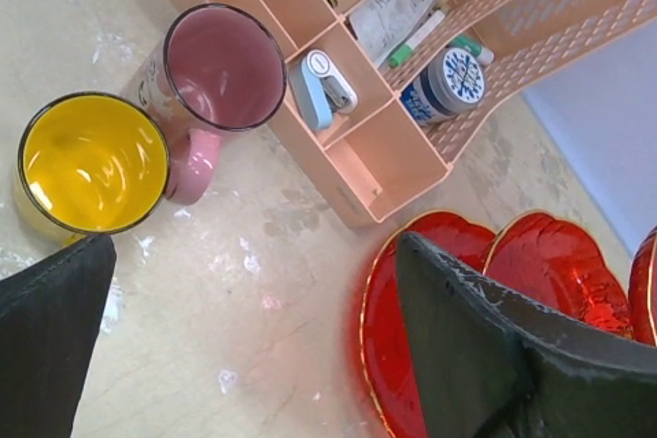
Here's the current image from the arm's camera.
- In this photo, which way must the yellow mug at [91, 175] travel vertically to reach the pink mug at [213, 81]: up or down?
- up
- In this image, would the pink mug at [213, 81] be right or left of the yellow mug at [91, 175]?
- right
